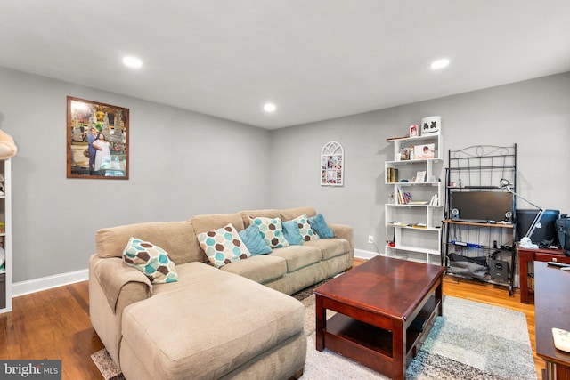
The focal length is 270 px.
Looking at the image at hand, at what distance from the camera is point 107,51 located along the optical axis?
256 centimetres

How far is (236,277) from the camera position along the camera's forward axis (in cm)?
207

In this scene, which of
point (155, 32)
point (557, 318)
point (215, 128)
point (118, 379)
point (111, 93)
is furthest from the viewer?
point (215, 128)

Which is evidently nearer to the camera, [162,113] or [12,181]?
[12,181]

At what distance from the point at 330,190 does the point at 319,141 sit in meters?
1.00

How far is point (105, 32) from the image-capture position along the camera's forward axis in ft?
7.38

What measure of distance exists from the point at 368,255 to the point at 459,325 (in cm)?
221

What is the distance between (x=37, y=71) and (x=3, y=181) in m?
1.30

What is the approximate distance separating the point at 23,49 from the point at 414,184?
486 centimetres

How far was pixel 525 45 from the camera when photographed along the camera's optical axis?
8.05ft

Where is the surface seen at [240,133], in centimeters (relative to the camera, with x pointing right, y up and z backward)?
(-88, 114, -535)

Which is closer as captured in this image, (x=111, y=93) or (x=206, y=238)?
(x=206, y=238)

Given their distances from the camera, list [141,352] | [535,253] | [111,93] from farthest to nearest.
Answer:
[111,93] > [535,253] > [141,352]

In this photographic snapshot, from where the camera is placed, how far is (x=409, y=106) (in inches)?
162

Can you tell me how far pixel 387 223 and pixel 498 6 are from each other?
9.43 feet

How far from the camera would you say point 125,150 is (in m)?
3.75

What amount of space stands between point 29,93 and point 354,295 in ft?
13.2

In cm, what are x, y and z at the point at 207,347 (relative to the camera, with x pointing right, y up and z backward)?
(-35, -72, -122)

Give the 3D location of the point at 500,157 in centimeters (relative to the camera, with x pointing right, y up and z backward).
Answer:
(276, 42, -343)

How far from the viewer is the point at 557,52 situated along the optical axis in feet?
8.51

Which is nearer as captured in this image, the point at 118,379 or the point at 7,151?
the point at 118,379

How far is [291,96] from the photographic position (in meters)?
3.84

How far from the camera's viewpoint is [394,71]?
300 cm
